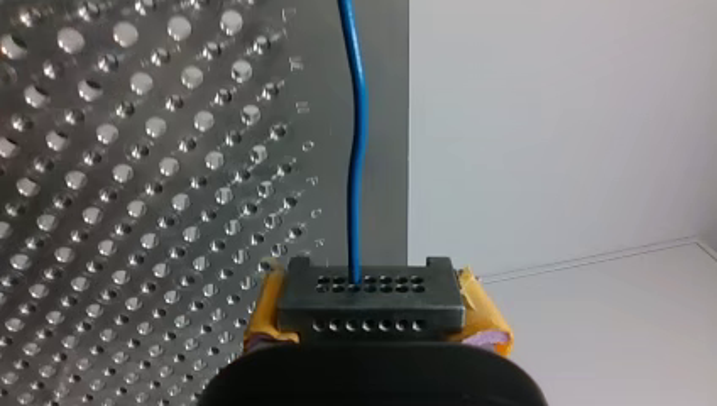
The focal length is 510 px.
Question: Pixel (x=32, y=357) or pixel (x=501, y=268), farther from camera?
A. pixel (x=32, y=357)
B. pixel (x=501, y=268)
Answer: B.

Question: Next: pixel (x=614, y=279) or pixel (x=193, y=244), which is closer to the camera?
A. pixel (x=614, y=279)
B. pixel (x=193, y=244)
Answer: B.

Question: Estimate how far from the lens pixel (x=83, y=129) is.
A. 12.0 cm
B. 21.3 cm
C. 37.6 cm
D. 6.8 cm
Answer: B.

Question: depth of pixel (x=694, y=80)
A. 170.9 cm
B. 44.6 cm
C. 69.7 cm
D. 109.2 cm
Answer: D.

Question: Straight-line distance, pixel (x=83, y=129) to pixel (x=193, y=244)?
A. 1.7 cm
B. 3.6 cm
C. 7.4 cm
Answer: C.

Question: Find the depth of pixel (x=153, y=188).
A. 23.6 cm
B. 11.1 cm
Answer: A.

